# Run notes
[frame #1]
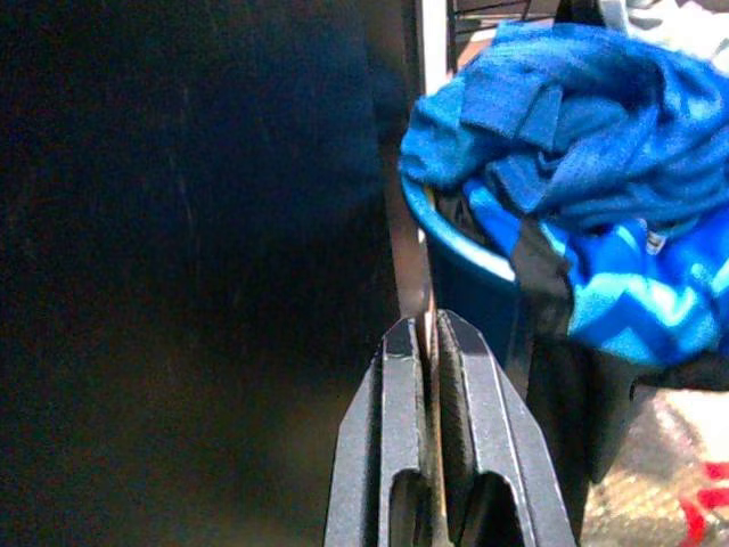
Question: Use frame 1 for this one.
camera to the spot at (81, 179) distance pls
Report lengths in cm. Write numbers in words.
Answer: thirteen centimetres

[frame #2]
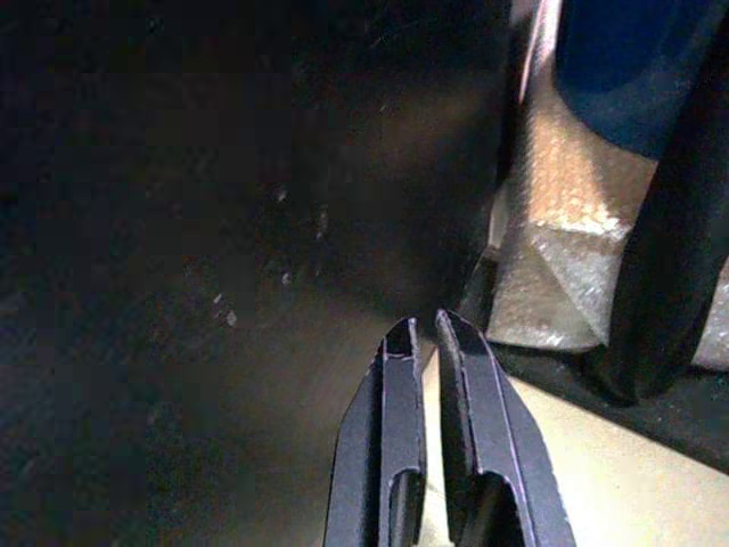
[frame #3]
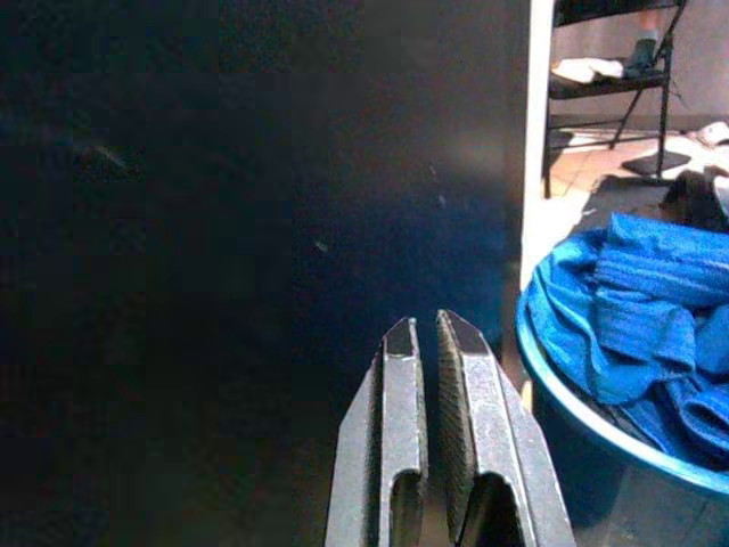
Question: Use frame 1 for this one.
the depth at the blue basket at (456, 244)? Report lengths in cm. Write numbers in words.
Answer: thirty-three centimetres

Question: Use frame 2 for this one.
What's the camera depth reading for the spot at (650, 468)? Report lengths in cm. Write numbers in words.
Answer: fifty-three centimetres

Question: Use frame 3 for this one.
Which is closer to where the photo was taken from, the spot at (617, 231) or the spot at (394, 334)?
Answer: the spot at (394, 334)

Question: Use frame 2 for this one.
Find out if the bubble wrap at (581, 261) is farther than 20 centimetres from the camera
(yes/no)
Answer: yes

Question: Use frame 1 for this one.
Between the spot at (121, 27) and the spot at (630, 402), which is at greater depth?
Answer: the spot at (630, 402)

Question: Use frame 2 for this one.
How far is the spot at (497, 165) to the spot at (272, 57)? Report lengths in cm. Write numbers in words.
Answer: forty-five centimetres

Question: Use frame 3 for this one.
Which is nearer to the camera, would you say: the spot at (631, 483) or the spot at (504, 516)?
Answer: the spot at (504, 516)

